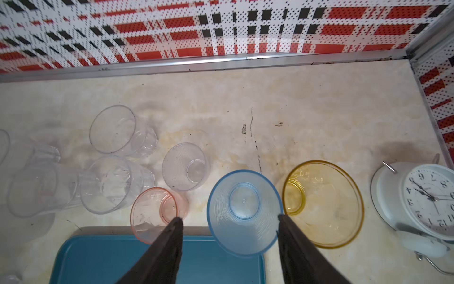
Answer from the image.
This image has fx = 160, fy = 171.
> how far do I still have to push forward to be even with the dark teal tray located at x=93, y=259
Measure in cm.
10.8 cm
> If I want the fingers aimed exactly at the dark teal tray, how do I shift them without going forward, in cm?
left: 25.4 cm; down: 23.3 cm
> Test item: indicate whether the white alarm clock is located left or right of the gripper.
right
> How far should I advance the hand so its fingertips are level with the white alarm clock, in cm?
13.2 cm
